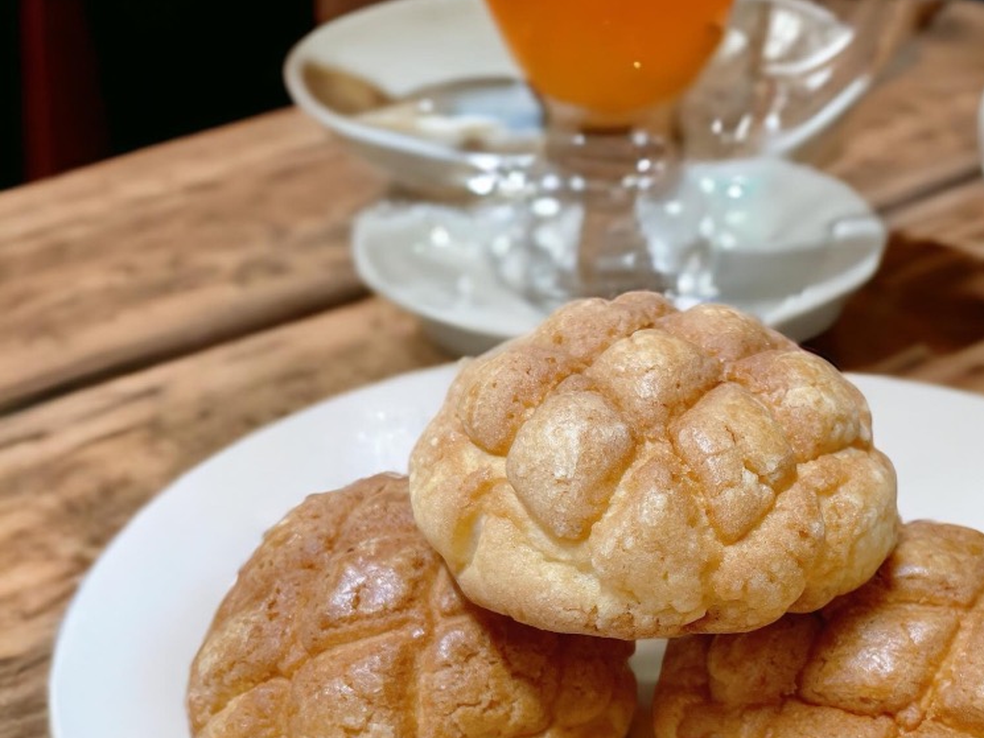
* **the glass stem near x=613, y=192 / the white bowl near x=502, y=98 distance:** 7.7 cm.
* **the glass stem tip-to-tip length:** 4.3 cm.
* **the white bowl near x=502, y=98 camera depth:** 60.0 cm.
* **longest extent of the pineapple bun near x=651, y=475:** 8.3 cm.
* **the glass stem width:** 2.9 cm.
